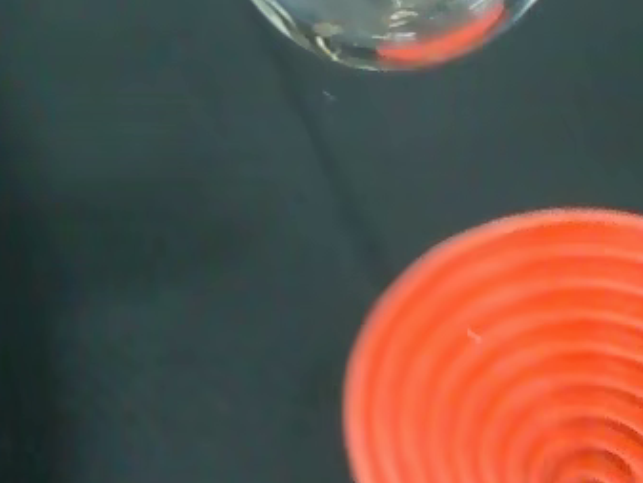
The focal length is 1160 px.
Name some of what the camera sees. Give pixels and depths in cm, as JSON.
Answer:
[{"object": "red stand", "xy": [605, 422], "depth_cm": 25.9}]

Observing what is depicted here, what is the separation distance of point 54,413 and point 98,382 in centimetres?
1.4

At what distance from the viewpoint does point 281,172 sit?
354mm

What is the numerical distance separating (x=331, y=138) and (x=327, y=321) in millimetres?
70

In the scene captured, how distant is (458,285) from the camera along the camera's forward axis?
0.846ft

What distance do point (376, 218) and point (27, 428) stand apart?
11.2 centimetres

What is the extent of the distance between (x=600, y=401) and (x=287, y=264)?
10.4 cm

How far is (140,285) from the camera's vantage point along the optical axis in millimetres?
332

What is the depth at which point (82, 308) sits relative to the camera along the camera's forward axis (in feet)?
1.08

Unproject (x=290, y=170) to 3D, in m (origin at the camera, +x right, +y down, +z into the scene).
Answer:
(-0.009, -0.022, 0.354)

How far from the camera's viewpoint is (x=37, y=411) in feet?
1.01

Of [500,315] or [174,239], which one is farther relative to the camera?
[174,239]

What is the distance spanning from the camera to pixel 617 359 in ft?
0.85

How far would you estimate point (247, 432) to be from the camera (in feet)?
0.97

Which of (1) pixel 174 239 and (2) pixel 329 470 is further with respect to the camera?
(1) pixel 174 239

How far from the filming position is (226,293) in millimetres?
326

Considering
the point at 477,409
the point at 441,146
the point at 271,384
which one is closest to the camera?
the point at 477,409

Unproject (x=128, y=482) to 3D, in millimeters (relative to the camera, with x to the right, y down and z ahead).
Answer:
(-48, 59, 292)
